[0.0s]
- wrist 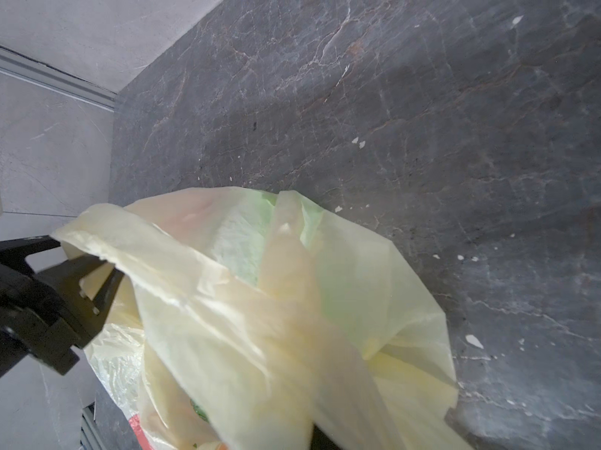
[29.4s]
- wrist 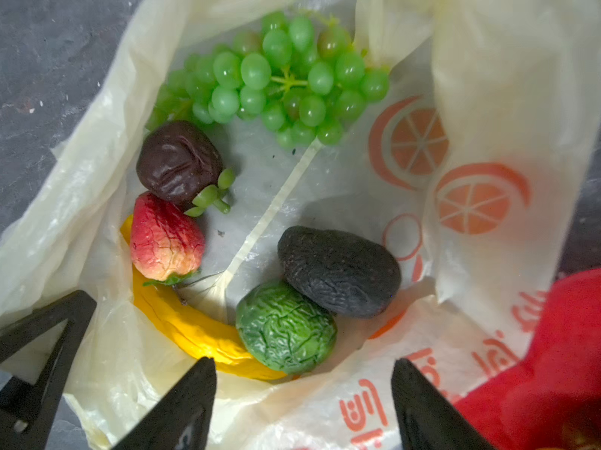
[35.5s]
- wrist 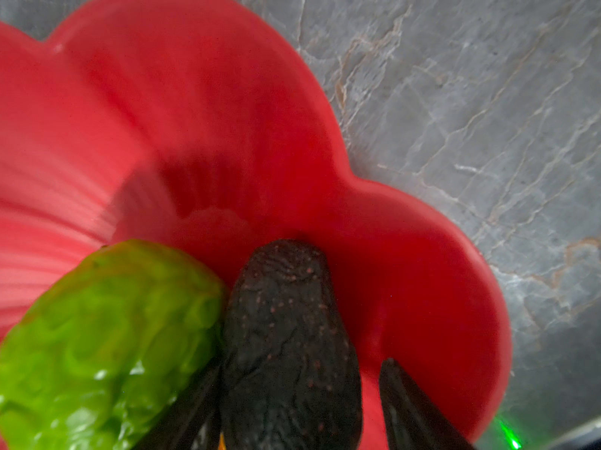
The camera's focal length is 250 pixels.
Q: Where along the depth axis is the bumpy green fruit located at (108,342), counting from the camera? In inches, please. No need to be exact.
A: 3
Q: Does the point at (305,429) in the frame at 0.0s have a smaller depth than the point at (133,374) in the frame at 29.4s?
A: yes
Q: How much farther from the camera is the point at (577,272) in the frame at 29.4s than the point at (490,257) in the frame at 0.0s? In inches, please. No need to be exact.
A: 1
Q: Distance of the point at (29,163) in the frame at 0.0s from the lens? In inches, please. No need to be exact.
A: 22
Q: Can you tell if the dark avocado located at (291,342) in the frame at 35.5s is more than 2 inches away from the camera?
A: yes
